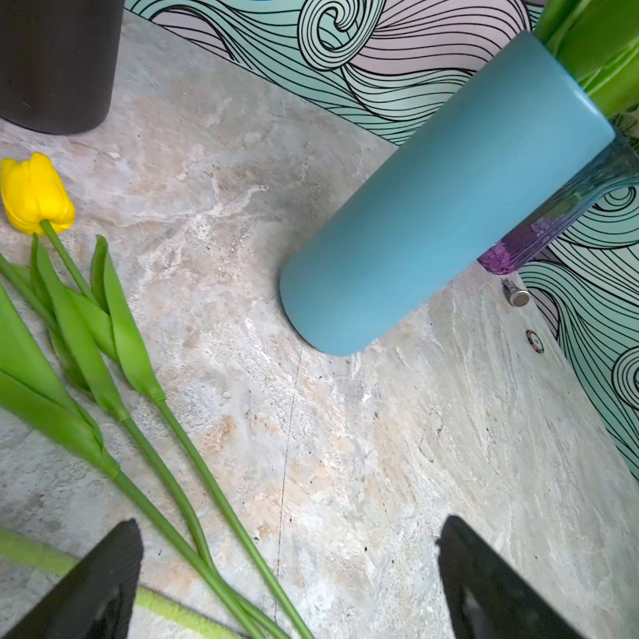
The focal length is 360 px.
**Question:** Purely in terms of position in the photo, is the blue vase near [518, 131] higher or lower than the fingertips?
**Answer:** In the photo, the blue vase near [518, 131] appears higher than the fingertips.

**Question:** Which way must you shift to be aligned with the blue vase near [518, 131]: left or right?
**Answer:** Pretty sure it's right.

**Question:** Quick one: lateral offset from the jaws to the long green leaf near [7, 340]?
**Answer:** Looks like 13.7 centimetres left.

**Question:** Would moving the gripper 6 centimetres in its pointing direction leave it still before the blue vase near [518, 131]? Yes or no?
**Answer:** yes

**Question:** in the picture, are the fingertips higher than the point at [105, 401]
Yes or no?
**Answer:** No.

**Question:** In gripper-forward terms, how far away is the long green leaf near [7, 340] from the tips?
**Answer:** Close to 9.0 centimetres.

